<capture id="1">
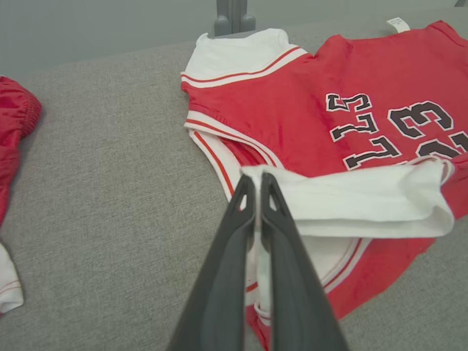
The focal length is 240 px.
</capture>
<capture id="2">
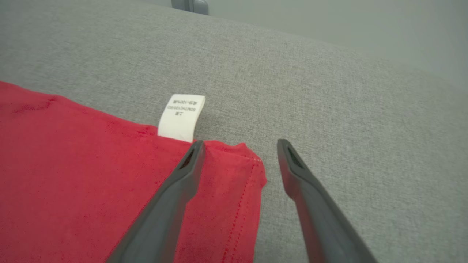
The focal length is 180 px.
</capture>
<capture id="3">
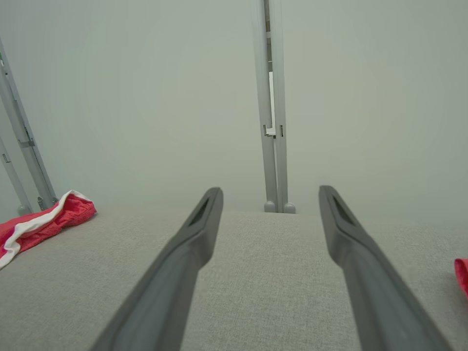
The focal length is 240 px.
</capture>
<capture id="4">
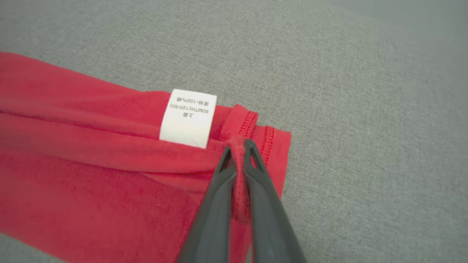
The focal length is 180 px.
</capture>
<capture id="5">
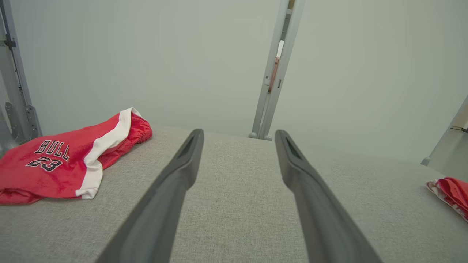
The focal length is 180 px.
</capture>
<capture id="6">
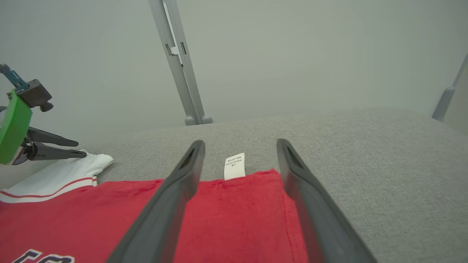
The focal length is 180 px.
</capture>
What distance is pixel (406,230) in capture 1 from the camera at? 11.6 centimetres
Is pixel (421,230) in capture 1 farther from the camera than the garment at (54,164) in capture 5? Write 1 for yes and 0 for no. 0
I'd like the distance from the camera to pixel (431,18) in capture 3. 50.9 centimetres
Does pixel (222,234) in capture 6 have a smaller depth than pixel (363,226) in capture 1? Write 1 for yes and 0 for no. 0
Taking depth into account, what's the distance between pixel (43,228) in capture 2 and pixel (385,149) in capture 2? 25.1 centimetres
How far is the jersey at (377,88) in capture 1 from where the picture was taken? 27.0 centimetres
